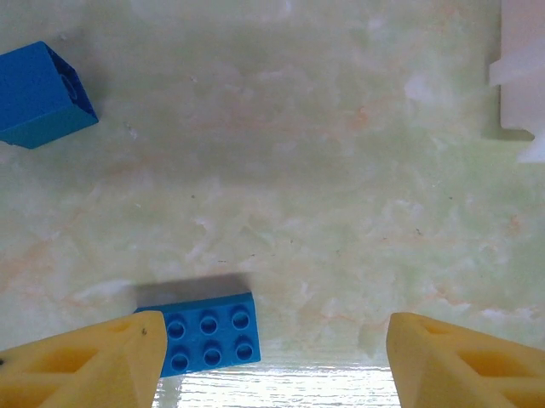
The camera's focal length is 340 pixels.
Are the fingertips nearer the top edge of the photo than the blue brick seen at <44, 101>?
no
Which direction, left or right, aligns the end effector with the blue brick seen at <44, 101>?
left
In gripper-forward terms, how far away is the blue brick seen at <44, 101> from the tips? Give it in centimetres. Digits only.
8.2
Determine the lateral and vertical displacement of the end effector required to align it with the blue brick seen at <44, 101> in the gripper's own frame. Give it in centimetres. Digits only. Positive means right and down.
(-10.5, -4.0)
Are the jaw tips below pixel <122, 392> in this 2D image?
no
